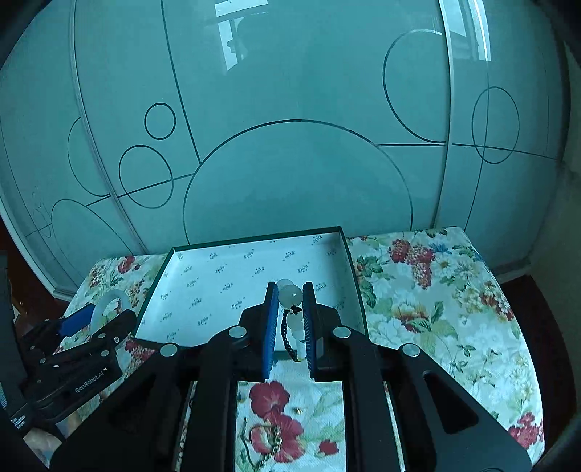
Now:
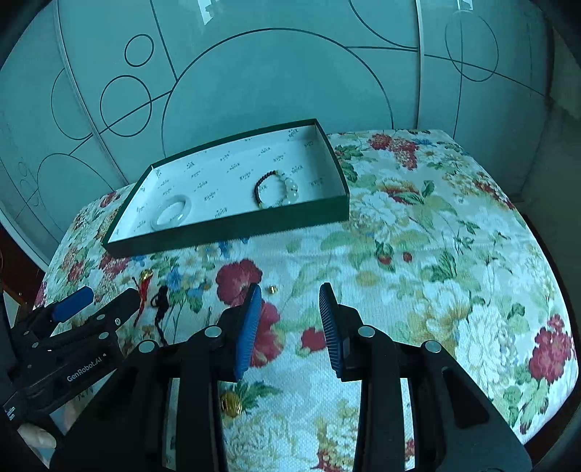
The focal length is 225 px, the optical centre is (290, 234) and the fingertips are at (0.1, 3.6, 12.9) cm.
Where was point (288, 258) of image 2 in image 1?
[312, 384]
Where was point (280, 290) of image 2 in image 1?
[304, 411]
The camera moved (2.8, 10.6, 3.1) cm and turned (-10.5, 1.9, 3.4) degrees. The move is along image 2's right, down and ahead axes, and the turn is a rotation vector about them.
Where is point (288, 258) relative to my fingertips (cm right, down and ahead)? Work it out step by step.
Match in image 1: (312, 384)
Lens distortion: too large to triangulate
Depth ~ 21.2 cm
Right of the camera = (x - centre x) * depth / focal length = (288 - 290) * 21.2 / 225 = -0.2 cm
Down from the camera = (y - centre y) * depth / focal length = (258 - 234) * 21.2 / 225 = 2.3 cm
From the fingertips = (right, down, depth) - fingertips = (-0.2, 2.3, 21.2) - (0.1, 3.6, 12.9) = (-0.3, -1.3, 8.3) cm
Between the fingers? no
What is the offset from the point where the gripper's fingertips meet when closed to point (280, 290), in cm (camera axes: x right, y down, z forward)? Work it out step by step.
Match in image 1: (304, 411)
Lens distortion: too large to triangulate
Depth ~ 19.1 cm
Right of the camera ~ -0.9 cm
Down from the camera ~ 4.9 cm
From the fingertips = (right, down, depth) - fingertips = (-0.9, 4.9, 19.1) - (0.1, 3.6, 12.9) = (-1.0, 1.3, 6.2) cm
Between the fingers? no
